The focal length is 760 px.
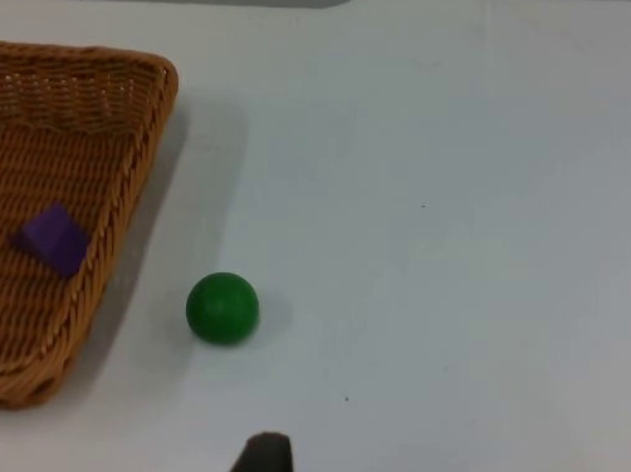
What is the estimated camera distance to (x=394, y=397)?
43.6cm

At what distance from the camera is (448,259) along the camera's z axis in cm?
51.2

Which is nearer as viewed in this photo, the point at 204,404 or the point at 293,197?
the point at 204,404

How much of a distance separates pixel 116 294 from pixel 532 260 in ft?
0.901

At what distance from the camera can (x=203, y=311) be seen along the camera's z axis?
1.457 ft

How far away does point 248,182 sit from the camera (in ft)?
1.877

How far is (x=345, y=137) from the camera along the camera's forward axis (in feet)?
1.995

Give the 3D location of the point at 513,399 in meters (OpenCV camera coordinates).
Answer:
(0.113, 0.094, 0.433)

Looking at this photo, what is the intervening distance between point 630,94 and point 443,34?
0.174 metres

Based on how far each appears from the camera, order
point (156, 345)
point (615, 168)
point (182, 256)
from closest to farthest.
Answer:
point (156, 345) → point (182, 256) → point (615, 168)

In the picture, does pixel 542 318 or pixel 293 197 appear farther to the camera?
pixel 293 197

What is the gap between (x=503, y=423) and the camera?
16.60 inches

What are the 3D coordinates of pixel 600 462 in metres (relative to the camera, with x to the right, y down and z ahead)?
(0.152, 0.121, 0.403)

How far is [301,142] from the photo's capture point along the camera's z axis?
605 millimetres

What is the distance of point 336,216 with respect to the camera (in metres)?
0.545

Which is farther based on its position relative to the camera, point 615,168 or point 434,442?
point 615,168

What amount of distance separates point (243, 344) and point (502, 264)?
0.591 ft

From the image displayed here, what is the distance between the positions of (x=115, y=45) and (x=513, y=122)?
1.179 ft

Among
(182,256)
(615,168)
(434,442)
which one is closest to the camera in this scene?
(434,442)

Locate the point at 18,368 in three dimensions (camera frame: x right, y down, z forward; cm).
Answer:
(-15.5, 6.9, 40.1)

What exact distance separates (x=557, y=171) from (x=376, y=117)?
0.488 ft

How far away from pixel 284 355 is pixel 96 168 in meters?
0.225

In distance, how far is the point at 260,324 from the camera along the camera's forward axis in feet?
1.562
